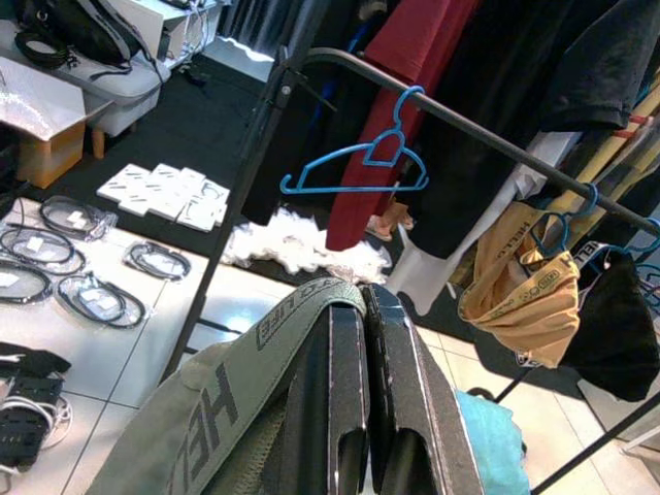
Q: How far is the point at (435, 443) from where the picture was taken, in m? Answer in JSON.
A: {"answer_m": 0.064}
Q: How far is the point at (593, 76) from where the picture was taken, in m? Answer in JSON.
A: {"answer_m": 0.648}
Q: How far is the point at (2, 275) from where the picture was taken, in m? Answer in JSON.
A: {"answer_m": 0.969}
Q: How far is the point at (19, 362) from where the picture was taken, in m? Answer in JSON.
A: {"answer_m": 0.835}
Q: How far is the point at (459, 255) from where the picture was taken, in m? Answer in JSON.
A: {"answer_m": 0.868}
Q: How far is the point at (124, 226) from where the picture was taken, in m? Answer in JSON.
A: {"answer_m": 1.267}
